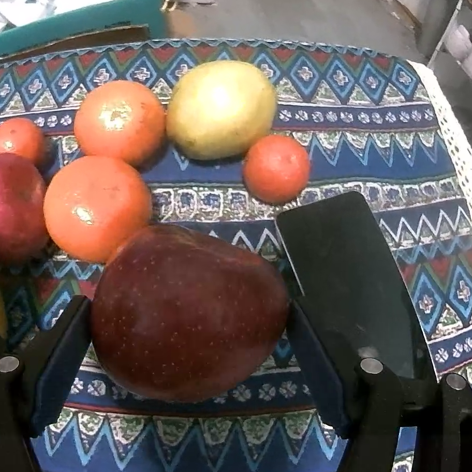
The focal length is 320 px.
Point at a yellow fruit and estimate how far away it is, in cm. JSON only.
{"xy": [222, 105], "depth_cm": 19.1}
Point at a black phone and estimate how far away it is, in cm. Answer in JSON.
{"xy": [340, 256], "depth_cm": 19.4}
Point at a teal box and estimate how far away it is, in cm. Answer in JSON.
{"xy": [136, 9], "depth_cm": 38.6}
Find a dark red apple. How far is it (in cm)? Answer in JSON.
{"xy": [188, 310], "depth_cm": 8.7}
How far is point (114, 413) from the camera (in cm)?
16.1
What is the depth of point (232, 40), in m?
0.265
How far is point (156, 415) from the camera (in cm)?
16.1
